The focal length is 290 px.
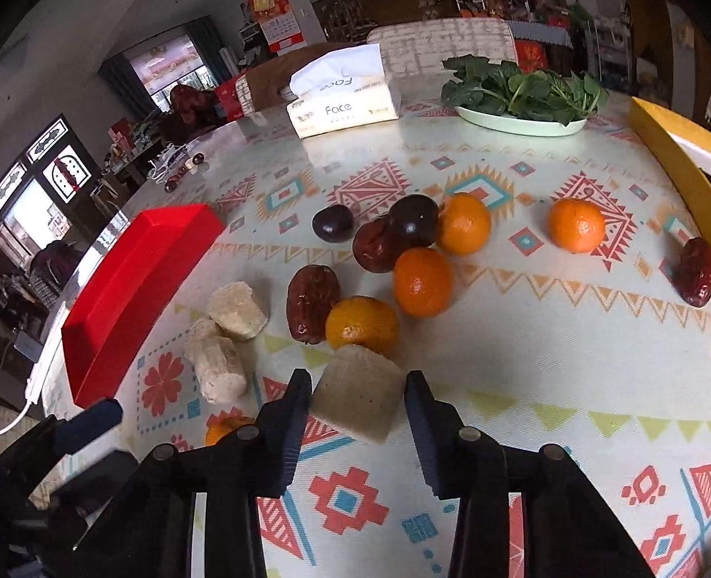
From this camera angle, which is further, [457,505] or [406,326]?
[406,326]

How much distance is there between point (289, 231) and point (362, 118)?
198mm

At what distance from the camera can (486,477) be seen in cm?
5.4

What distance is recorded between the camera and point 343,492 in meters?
0.10

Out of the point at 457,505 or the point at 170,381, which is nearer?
the point at 457,505

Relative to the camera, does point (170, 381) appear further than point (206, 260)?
No

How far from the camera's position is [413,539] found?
3.28 inches

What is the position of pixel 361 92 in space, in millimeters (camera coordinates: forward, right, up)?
(291, 7, 234)

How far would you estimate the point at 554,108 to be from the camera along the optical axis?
0.18 metres

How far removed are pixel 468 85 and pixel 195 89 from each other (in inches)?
148.78

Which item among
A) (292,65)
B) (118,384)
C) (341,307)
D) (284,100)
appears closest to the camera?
(341,307)

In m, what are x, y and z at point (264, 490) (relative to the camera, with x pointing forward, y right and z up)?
(0.060, -0.024, -0.052)

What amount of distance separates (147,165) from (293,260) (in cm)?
444.0

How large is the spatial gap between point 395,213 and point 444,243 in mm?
31

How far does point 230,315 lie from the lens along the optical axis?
159 millimetres

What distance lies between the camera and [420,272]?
12.4 cm

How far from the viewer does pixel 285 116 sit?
505mm

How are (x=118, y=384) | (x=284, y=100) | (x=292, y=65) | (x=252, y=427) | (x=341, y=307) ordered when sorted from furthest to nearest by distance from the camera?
(x=284, y=100), (x=292, y=65), (x=118, y=384), (x=341, y=307), (x=252, y=427)

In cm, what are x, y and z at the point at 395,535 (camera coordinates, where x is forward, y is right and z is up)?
(8.6, 1.7, -10.0)

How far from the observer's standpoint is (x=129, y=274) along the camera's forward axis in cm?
31.0

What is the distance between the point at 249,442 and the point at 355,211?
0.18 metres

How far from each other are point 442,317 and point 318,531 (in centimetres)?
12.1

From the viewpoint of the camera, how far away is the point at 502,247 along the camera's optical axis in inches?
6.20
